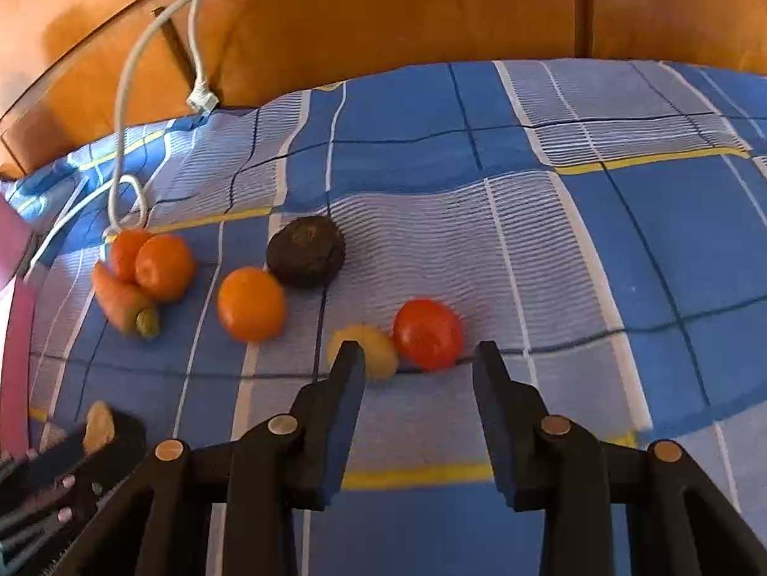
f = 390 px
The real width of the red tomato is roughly 1.1 inches.
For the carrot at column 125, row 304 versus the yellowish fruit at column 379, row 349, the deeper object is the carrot.
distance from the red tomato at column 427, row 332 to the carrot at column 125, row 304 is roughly 6.9 inches
